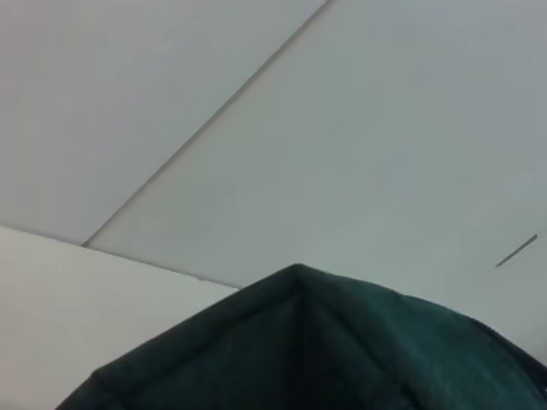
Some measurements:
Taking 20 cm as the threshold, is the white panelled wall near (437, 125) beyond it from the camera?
Yes
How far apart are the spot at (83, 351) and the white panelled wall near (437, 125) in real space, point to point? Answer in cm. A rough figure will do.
25 cm
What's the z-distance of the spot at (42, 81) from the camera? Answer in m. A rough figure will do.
0.38 m
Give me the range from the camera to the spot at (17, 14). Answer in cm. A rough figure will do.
35 cm
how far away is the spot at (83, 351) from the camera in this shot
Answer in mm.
419 mm
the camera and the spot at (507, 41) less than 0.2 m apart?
No
